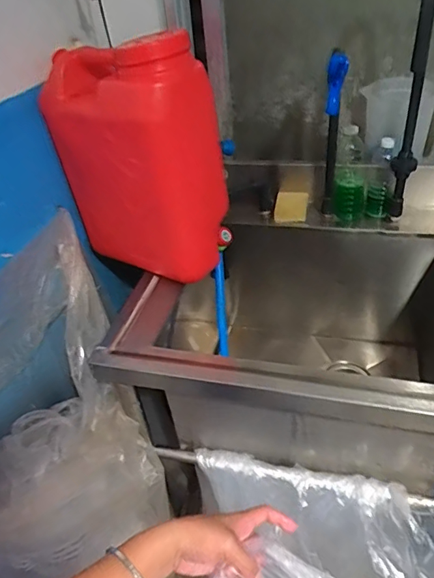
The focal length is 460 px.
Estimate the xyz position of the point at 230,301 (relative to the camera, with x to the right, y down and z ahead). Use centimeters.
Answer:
(3.9, 3.6, 137.1)

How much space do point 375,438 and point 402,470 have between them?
79 mm

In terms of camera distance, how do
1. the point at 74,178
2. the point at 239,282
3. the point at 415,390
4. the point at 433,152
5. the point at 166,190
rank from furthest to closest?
the point at 239,282
the point at 433,152
the point at 74,178
the point at 166,190
the point at 415,390

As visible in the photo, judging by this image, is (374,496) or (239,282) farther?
(239,282)

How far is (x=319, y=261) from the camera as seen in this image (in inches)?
49.71

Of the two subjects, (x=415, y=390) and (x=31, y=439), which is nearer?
(x=415, y=390)

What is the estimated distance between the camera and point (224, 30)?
1137 mm

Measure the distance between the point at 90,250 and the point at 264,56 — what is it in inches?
25.23

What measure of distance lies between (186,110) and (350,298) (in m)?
0.746

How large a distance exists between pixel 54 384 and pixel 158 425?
0.309 meters

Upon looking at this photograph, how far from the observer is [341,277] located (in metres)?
1.264

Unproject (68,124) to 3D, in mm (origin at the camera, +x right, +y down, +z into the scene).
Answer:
(-273, -303, 856)

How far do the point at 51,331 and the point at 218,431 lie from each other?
0.424 m

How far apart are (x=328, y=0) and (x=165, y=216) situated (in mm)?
651

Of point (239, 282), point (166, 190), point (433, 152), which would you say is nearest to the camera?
point (166, 190)

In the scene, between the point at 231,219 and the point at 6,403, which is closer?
the point at 6,403

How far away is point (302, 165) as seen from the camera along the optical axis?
3.771 feet

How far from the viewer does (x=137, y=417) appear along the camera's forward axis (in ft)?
3.087

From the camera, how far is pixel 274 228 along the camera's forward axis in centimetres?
121.5

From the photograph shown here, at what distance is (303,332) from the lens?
54.43 inches

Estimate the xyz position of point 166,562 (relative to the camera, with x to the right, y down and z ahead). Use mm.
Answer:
(-50, 269, 457)

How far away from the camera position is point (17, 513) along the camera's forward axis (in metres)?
0.677

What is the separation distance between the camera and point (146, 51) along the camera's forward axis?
714mm
